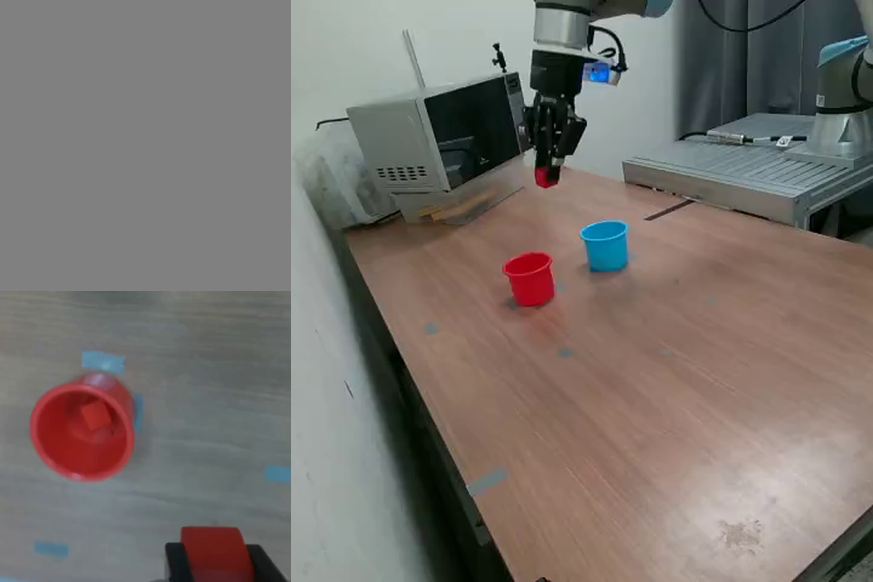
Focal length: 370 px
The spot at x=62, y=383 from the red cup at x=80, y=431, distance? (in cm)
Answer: 5.4
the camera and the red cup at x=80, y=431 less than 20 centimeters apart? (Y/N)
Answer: N
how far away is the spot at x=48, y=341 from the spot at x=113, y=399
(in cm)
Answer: 11.4
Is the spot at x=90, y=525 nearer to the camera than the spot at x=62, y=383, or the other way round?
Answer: spot at x=62, y=383
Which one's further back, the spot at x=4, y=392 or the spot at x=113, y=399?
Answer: spot at x=4, y=392
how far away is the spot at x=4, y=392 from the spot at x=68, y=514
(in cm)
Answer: 16.6
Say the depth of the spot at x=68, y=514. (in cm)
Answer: 45.9
